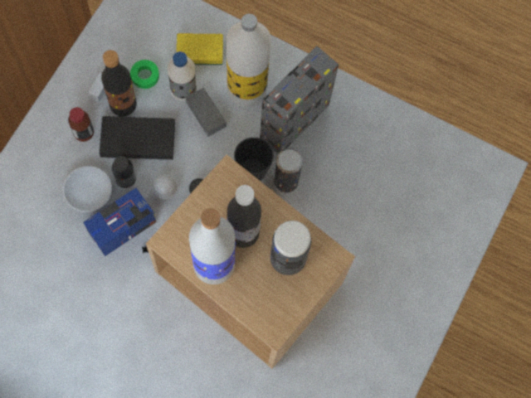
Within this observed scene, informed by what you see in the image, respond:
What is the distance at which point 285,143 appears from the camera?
80.95 inches

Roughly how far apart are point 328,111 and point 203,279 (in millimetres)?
563

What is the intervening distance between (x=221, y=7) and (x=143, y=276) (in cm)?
131.8

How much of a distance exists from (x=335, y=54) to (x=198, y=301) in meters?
1.295

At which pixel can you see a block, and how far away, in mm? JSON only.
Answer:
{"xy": [96, 89], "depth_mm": 2093}

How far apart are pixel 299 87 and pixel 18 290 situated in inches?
27.78

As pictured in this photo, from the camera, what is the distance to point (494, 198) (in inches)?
81.78

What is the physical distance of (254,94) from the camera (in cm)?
206.4

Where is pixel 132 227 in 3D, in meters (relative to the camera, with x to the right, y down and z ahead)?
(-0.269, 0.058, 1.963)

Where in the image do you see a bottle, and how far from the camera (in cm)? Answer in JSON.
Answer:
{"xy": [212, 247], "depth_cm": 157.1}

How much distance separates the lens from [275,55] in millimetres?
2164

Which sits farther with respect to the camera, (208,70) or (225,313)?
(208,70)

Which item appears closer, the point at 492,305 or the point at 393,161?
the point at 393,161

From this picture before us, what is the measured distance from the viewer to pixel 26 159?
2.071 meters

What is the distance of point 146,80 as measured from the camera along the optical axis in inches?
83.26

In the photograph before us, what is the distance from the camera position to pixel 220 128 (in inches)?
82.53

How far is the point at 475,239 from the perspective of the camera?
2.048 meters

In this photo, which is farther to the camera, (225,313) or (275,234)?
(225,313)

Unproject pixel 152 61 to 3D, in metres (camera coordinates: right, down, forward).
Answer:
(-0.248, -0.301, 2.129)
